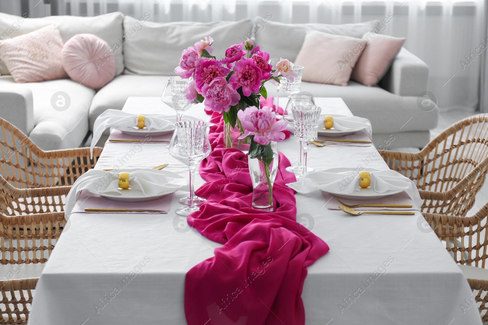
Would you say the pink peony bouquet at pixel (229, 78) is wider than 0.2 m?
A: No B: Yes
B
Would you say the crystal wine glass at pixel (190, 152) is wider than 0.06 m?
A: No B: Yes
B
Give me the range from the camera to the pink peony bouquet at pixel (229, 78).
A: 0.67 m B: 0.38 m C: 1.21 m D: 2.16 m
D
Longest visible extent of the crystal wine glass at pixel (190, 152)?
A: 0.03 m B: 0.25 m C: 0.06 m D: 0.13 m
B
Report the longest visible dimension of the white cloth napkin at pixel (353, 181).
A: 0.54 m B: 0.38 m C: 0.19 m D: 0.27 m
B
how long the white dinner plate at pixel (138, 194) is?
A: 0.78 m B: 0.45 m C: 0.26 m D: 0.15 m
C
